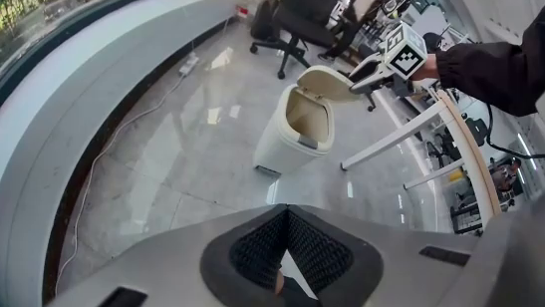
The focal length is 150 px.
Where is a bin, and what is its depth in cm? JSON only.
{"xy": [297, 136], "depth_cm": 44.3}
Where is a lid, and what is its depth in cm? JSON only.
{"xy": [330, 85], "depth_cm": 41.3}
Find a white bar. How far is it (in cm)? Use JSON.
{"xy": [420, 180], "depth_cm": 111.4}
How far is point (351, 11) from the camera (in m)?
1.36
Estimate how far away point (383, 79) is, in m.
0.29
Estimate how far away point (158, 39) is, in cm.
57.1
